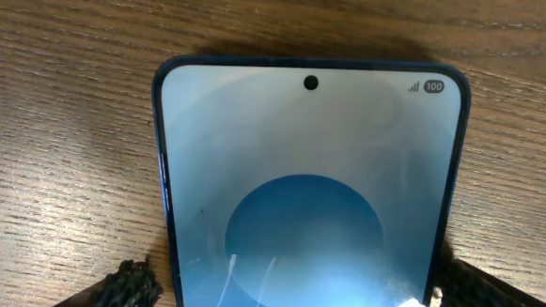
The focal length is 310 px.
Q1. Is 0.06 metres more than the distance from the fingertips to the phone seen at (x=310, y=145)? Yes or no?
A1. yes

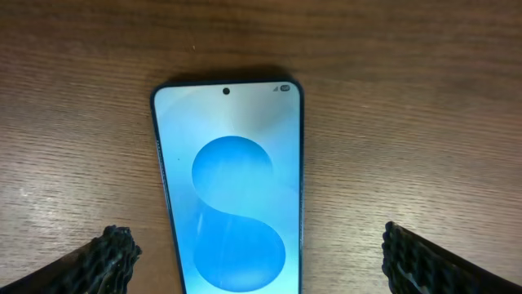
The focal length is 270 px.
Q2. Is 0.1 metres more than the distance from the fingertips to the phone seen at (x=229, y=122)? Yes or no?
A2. yes

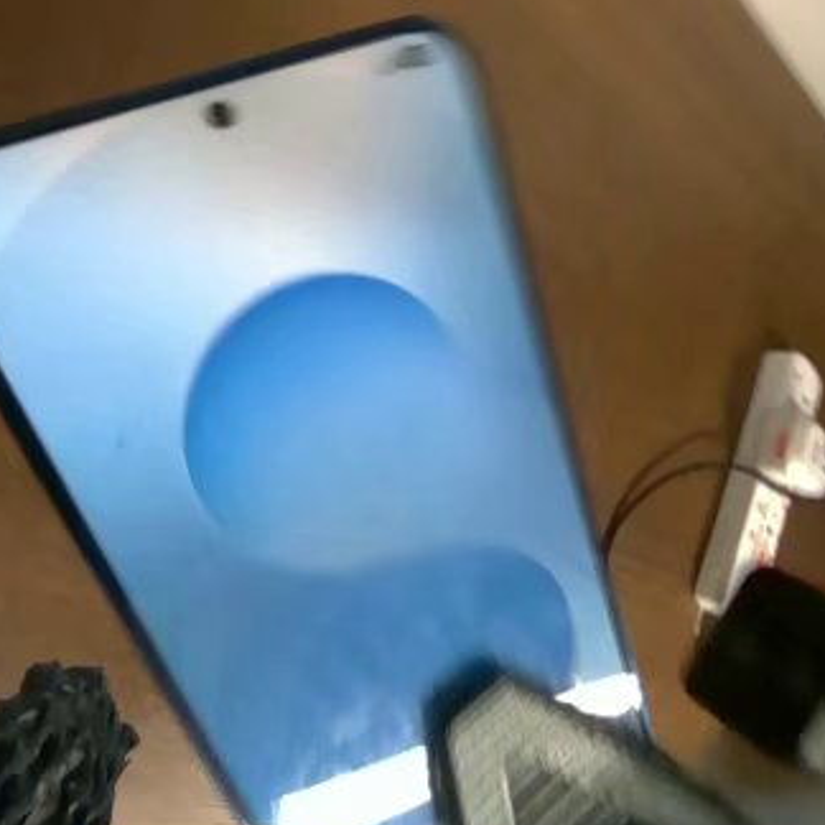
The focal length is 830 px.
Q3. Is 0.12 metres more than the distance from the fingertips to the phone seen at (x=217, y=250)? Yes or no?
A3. yes

